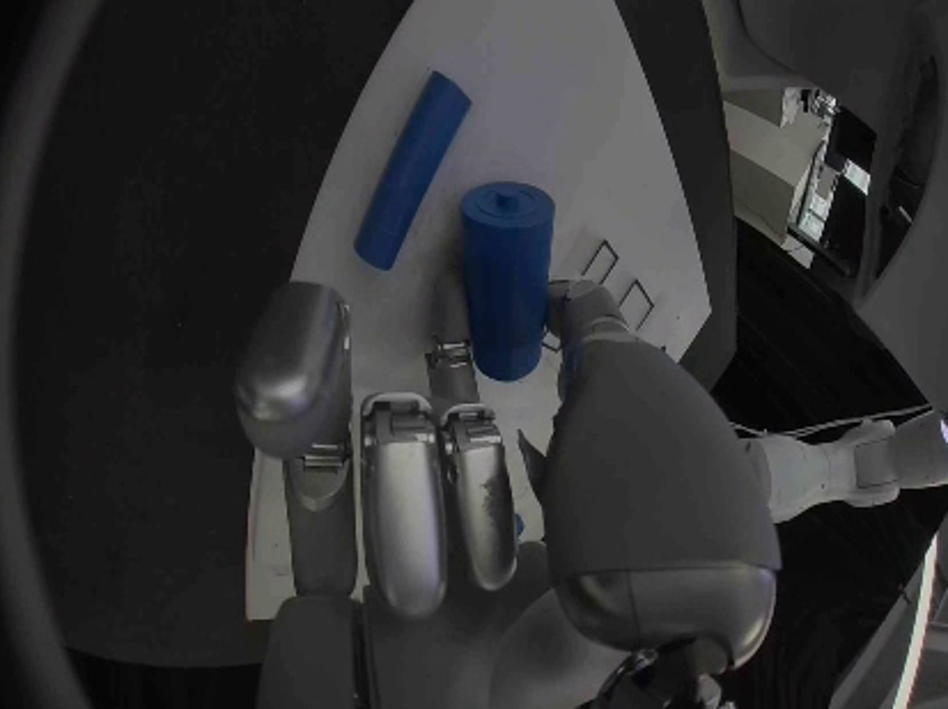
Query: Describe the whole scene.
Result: A grey and silver robotic hand reaches over a white surface, with its fingers around a thick blue cylinder that has a small knob on its end. A slimmer blue piece lies nearby on the surface, and dark square outlines are marked to the right. The surroundings are mostly dark, with some equipment visible in the upper right.
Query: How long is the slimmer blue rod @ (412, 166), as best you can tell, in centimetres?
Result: 5.0 centimeters
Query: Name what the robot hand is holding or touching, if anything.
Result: A blue cylinder with a small knob on its end
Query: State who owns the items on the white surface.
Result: Can't tell from the photo
